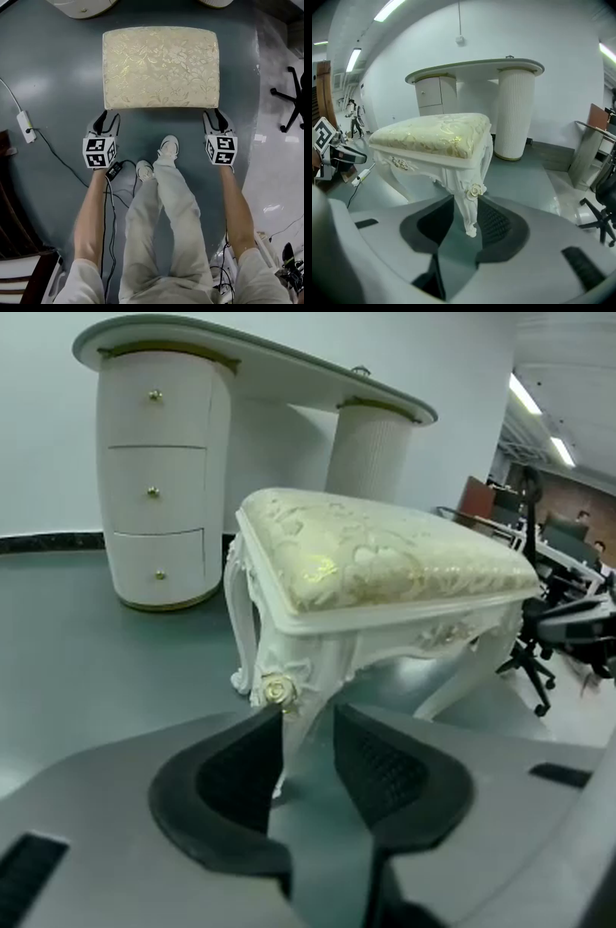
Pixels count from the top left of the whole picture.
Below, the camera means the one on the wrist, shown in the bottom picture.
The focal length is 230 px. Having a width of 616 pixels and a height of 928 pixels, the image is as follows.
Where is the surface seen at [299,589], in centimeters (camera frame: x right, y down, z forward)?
(-0.6, -1.8, 13.7)

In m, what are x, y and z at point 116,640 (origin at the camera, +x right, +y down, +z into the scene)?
(-0.512, 0.069, 0.517)

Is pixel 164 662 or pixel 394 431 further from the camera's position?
pixel 394 431

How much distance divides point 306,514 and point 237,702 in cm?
43.9

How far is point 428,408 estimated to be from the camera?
1.618 feet

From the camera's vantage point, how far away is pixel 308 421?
820 mm

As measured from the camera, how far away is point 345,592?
0.437 feet

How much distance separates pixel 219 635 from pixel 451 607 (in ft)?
1.905

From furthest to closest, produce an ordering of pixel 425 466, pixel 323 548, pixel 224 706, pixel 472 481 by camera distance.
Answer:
pixel 472 481, pixel 425 466, pixel 224 706, pixel 323 548

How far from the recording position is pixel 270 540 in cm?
15.7

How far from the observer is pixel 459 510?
4.695 ft

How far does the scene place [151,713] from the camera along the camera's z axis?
0.419 meters

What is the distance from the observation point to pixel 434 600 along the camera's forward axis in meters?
0.156

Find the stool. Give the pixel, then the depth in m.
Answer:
(378,561), 0.137 m

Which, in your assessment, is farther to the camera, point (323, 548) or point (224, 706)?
point (224, 706)

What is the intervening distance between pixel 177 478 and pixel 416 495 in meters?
1.392

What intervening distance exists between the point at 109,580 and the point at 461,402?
215.8cm

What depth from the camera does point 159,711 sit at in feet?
1.402
